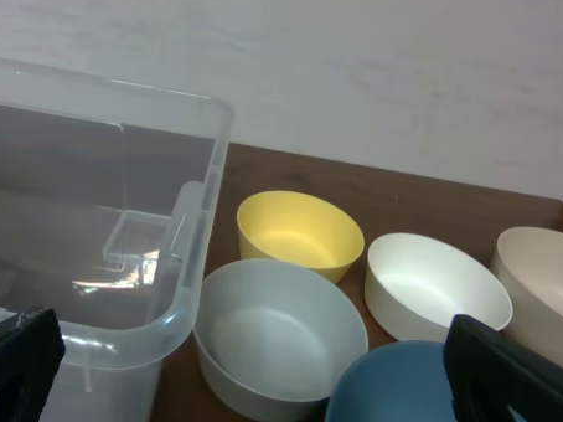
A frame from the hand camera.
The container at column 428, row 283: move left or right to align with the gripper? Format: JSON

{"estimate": "left"}

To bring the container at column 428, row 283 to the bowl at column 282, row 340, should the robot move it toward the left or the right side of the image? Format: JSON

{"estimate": "left"}

